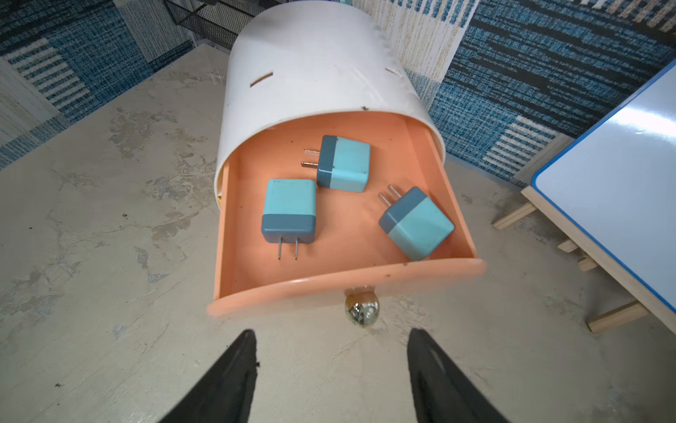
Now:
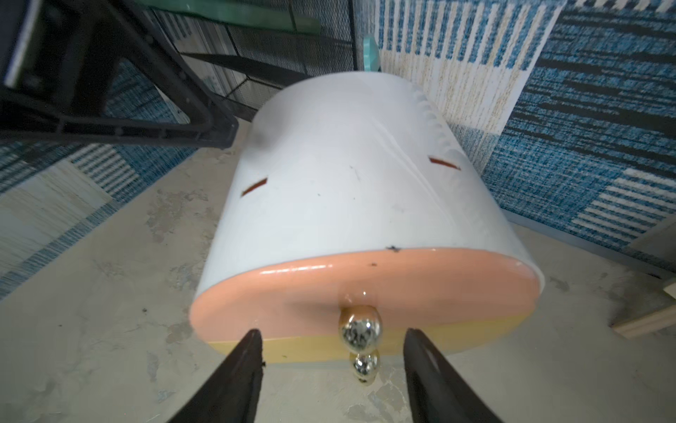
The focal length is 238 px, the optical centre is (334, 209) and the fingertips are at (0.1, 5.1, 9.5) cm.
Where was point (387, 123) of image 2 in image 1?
[360, 39]
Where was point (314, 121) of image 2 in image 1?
[307, 30]
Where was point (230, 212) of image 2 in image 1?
[239, 99]
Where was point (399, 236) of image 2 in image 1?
[367, 99]
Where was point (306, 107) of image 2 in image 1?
[299, 21]
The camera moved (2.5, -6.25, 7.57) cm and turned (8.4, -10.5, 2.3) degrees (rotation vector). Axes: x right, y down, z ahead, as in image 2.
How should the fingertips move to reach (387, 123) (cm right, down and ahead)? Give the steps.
Same point in image 1: (360, 39)
Lens distortion: small, but non-square pixels can throw off triangulation
Depth by eye ≈ 15.7 cm
Right of the camera ≈ 3.5 cm
Down from the camera ≈ -5.3 cm
Offset = (right, down, depth) - fingertips = (3.5, -5.3, 15.7) - (0.1, 5.1, 9.5) = (3.4, -10.4, 6.2) cm
Between the fingers? no
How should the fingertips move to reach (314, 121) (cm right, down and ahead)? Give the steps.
Same point in image 1: (307, 30)
Lens distortion: small, but non-square pixels can throw off triangulation
Depth by eye ≈ 16.2 cm
Right of the camera ≈ -1.3 cm
Down from the camera ≈ -5.6 cm
Offset = (right, down, depth) - fingertips = (-1.3, -5.6, 16.2) - (0.1, 5.1, 9.5) = (-1.4, -10.7, 6.7) cm
Between the fingers? no
